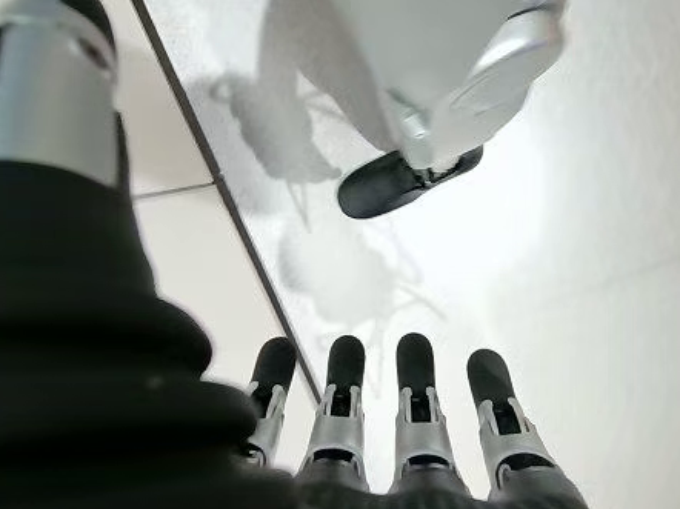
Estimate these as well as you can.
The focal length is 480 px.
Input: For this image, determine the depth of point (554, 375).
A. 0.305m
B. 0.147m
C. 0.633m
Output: C
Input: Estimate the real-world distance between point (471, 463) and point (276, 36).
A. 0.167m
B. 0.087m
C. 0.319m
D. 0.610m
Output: D
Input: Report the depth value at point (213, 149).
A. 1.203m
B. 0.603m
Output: B
